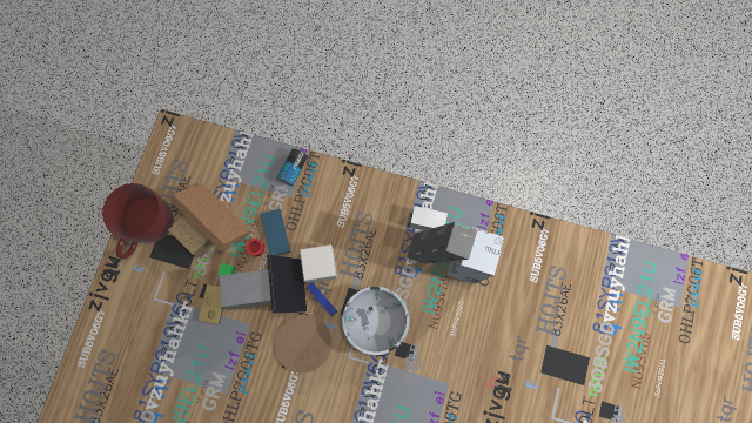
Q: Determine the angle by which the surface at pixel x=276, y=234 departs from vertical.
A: 90 deg
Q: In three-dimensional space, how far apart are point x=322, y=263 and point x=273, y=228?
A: 12.3 cm
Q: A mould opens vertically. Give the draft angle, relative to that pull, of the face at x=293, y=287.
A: 21 deg
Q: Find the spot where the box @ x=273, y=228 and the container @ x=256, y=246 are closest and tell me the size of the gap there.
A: 0.6 cm
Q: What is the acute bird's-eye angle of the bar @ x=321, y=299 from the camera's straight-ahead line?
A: 41 deg
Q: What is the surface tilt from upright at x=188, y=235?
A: 90 deg
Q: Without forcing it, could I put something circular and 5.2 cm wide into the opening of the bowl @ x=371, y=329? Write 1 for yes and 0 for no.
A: 1
